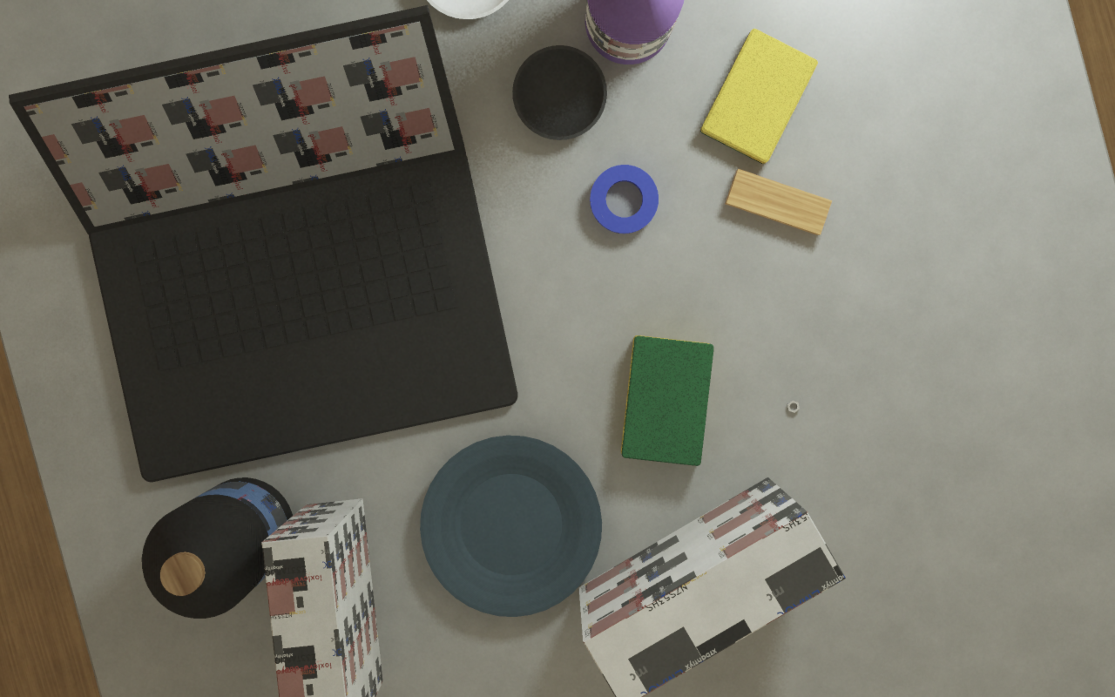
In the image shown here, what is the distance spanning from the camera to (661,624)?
1556mm

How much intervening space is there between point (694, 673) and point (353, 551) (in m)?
0.336

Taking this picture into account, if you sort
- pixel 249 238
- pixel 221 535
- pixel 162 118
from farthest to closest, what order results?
pixel 249 238, pixel 162 118, pixel 221 535

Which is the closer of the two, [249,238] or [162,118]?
[162,118]

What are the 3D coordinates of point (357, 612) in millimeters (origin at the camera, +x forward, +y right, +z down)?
(1704, -162, 213)

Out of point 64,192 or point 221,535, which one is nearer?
point 221,535

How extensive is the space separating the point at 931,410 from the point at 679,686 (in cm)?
32.7

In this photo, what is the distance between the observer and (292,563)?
1.562m

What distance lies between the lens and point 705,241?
183.6 cm

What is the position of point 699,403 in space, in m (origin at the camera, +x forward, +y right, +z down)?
(1.809, 0.122, 0.048)

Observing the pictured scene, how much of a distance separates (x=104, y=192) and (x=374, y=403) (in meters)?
0.291

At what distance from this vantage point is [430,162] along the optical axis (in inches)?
71.75

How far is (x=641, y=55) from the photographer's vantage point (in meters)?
1.768

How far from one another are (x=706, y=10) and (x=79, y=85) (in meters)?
0.544

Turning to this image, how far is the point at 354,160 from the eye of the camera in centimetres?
180.0

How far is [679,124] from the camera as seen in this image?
1834 millimetres

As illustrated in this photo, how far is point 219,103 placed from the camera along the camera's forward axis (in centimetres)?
169.2
